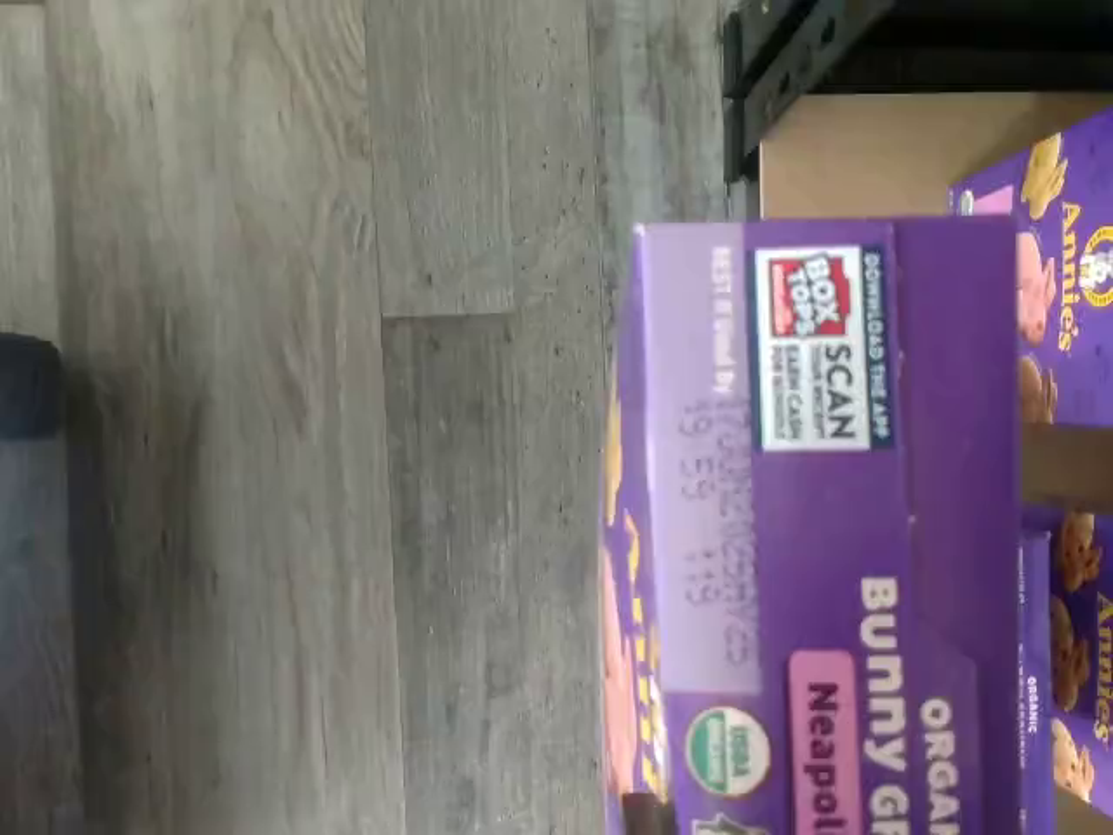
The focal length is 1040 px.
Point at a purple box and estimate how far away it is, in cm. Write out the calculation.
Location: (1053, 187)
Edge pixels: (1032, 148), (1032, 420)
Span in pixels = 420 - 148 = 272 px
Real span ~ 13.2 cm
Depth = focal length * real span / span in pixels = 1040 * 13.2 / 272 = 50.5 cm
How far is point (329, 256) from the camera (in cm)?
66.5
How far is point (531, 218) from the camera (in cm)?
67.4
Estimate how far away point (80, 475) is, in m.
0.654
